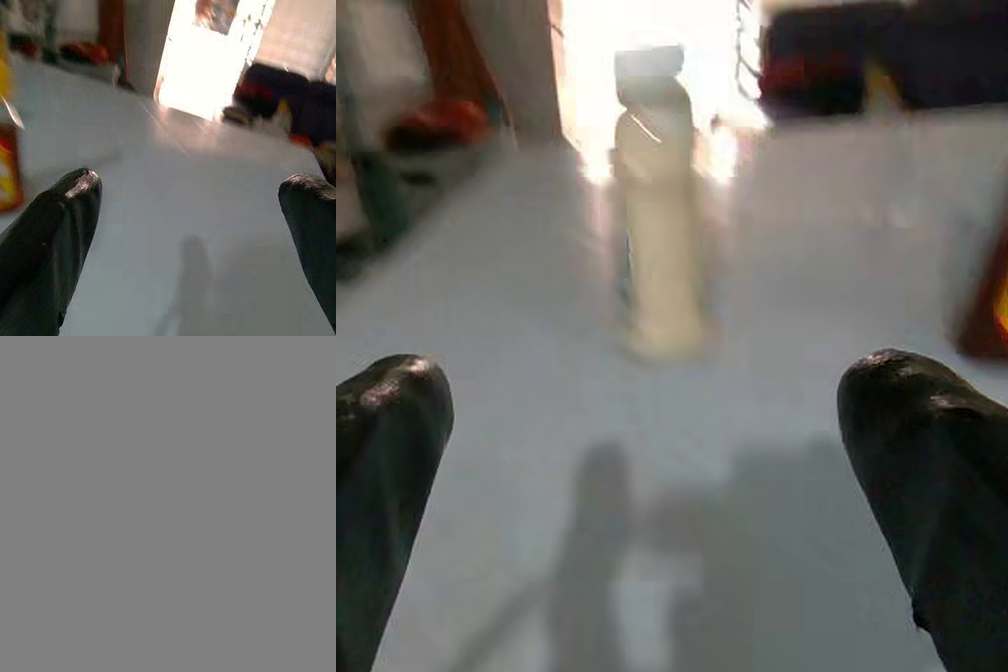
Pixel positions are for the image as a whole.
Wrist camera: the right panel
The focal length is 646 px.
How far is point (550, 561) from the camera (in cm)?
20.9
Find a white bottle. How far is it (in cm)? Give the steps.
Position in the image: (657, 214)
Edges: (645, 50), (671, 358)
Span in pixels = √((671 - 645)² + (358 - 50)²) = 309 px
Physical span ≈ 13.4 cm
Distance from the camera = focal length · physical span / span in pixels = 646 · 13.4 / 309 = 28.0 cm
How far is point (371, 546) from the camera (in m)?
0.071
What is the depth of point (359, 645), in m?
0.071
